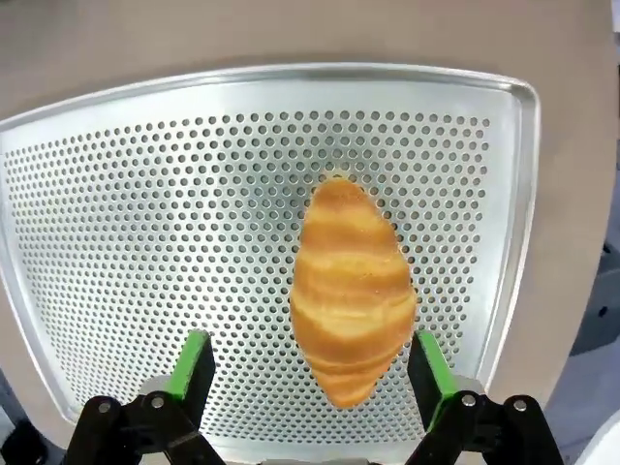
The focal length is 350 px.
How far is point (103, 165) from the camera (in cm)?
19.9
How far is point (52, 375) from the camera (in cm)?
26.8
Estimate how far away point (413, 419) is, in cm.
25.2
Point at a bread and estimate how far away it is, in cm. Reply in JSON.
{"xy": [352, 292], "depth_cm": 16.7}
